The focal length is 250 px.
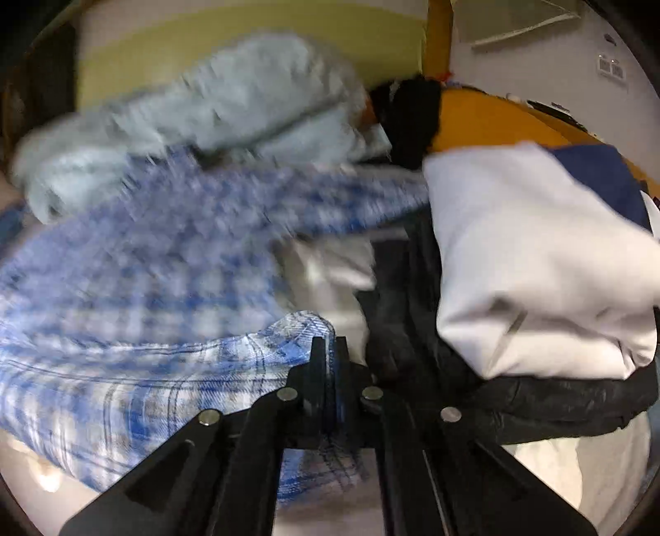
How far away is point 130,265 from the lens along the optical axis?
0.243 meters

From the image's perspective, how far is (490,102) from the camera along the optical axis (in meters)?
0.423

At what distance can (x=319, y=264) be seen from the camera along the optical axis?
0.816ft

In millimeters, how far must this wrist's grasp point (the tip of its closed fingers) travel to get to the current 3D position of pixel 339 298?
90

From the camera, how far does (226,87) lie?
17.25 inches

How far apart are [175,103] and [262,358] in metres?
0.678

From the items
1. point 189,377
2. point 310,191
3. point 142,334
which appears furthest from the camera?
point 310,191

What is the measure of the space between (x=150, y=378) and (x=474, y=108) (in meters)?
0.791

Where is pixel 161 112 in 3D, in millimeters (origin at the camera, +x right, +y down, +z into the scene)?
(-433, -437, 450)

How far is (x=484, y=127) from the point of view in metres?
0.448

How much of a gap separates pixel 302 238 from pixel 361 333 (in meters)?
0.141

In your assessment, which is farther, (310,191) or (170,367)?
(310,191)

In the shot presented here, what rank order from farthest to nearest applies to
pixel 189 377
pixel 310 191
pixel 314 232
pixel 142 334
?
pixel 310 191 → pixel 314 232 → pixel 142 334 → pixel 189 377

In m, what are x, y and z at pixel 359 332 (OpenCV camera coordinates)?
(0.024, 0.040, 0.190)

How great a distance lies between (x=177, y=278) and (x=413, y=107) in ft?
2.454

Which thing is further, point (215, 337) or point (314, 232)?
point (314, 232)

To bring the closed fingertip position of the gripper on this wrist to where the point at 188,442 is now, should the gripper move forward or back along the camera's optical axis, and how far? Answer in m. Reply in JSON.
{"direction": "back", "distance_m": 0.078}

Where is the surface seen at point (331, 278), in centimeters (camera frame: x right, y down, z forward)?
(0.4, -0.1, 23.4)

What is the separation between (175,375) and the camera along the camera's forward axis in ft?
0.483

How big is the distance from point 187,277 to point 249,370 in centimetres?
13.6

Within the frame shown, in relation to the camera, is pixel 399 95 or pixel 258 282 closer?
pixel 258 282

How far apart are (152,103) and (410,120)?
735 mm

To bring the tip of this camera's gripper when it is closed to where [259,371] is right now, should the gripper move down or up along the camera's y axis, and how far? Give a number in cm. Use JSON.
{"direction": "down", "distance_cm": 2.2}

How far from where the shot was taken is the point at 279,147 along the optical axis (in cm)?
52.6

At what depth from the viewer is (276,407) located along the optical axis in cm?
7.1

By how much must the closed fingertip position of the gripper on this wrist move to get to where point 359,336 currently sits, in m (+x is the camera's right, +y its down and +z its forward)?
(0.023, 0.006, 0.058)

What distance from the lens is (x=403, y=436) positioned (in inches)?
2.25
